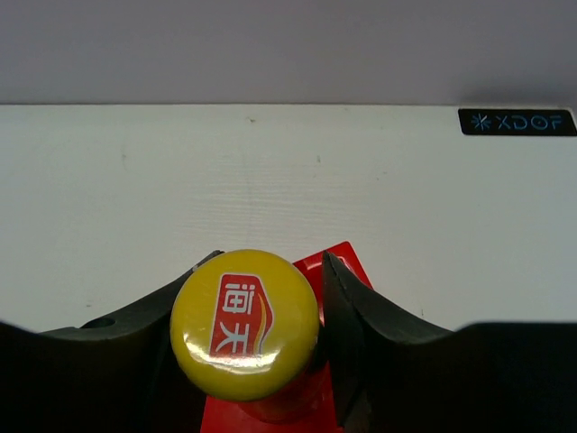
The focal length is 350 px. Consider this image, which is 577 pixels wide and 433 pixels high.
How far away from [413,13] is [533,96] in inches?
6.64

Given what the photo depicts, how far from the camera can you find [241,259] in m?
0.088

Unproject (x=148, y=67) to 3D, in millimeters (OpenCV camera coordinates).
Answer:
(-136, -150, 339)

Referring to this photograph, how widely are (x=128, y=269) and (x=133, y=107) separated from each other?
0.181 metres

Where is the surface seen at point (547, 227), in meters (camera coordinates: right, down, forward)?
(0.223, 0.005, 0.301)

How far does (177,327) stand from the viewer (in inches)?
3.00

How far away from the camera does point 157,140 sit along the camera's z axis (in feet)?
1.170

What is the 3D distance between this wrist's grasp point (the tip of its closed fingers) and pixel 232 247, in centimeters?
16.2

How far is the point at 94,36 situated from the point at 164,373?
0.339m

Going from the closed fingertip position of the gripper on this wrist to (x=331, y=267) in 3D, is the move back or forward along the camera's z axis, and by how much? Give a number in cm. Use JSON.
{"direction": "back", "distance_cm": 2.3}

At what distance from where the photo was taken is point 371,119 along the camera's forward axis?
35.6cm

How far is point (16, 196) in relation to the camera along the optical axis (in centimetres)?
33.7

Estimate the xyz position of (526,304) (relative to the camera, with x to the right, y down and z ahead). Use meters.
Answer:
(0.187, 0.065, 0.275)

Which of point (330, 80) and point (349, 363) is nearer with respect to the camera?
point (349, 363)

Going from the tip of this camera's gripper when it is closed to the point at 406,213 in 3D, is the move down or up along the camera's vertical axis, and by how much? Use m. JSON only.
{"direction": "up", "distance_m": 0.024}

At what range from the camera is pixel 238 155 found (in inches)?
13.58

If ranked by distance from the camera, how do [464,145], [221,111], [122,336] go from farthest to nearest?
[221,111] → [464,145] → [122,336]

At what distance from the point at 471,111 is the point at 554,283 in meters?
0.181

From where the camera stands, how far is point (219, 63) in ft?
1.092

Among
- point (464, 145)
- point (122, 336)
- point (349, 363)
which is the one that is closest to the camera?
point (122, 336)

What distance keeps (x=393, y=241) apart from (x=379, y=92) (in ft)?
0.519

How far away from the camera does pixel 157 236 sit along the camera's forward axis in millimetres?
313

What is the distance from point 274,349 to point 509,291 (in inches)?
10.83

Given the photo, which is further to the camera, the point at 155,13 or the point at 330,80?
the point at 330,80

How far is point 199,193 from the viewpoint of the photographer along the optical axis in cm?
32.9

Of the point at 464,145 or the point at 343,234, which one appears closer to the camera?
the point at 343,234

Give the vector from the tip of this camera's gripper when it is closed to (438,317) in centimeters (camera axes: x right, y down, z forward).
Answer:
(12.3, 5.8, 12.4)
